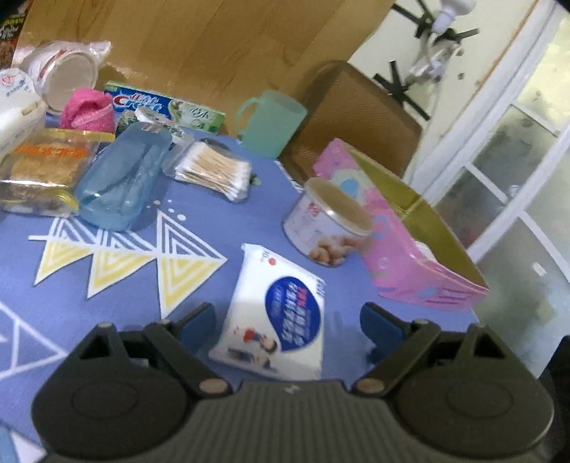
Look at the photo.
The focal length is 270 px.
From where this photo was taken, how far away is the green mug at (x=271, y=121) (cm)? Measured from the camera, the green mug at (x=271, y=121) is 38.0 centimeters away.
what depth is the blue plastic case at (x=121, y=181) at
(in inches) Measured from the camera, the blue plastic case at (x=121, y=181) is 6.0 inches away.
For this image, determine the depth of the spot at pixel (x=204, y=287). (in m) The spot at pixel (x=204, y=287) is at a depth of 0.166 meters.
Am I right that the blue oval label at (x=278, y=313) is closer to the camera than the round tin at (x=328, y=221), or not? Yes
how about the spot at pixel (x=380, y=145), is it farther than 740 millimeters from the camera No
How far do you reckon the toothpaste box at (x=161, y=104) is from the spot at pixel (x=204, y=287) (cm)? The Euclidean distance from the toothpaste box at (x=161, y=104) to the spot at pixel (x=204, y=287) measures 29.3 centimeters.
